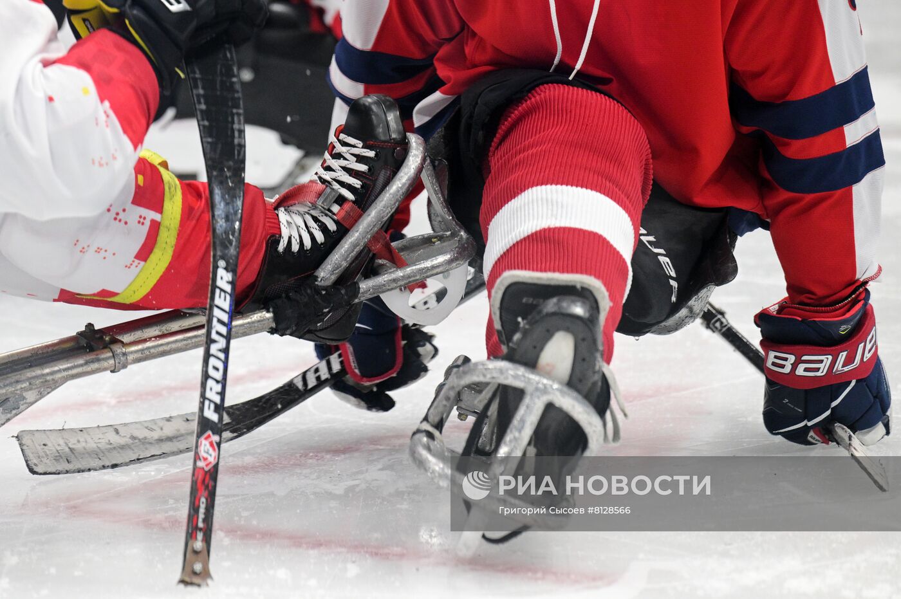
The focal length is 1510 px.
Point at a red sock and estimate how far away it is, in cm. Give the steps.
Position in the image: (567, 192)
Edges: (569, 87), (605, 359)
Span in the image = sqrt((605 - 569)^2 + (359 - 87)^2) = 274 px
Actual span: about 33.4 cm
Distance = focal length * actual span / span in the image = 1510 * 33.4 / 274 = 184.1 cm
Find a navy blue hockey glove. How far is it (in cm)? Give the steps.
Position in the image: (822, 372)
Edges: (803, 307), (862, 442)
Span in the image = sqrt((862 - 803)^2 + (442 - 307)^2) = 147 px
Actual span: about 21.7 cm
Distance = focal length * actual span / span in the image = 1510 * 21.7 / 147 = 222.9 cm
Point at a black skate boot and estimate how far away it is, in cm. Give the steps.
Position in the image: (556, 357)
Edges: (524, 529), (556, 285)
Span in the image = sqrt((556 - 524)^2 + (529 - 285)^2) = 246 px
Actual span: about 28.1 cm
Distance = focal length * actual span / span in the image = 1510 * 28.1 / 246 = 172.5 cm
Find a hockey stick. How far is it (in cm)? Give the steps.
Position in the image: (223, 277)
Edges: (201, 583), (223, 43)
Span in the image = sqrt((223 - 201)^2 + (583 - 43)^2) = 540 px
Actual span: about 67.8 cm
Distance = focal length * actual span / span in the image = 1510 * 67.8 / 540 = 189.6 cm
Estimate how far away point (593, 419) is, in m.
1.678
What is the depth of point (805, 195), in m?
2.116
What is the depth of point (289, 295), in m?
2.082
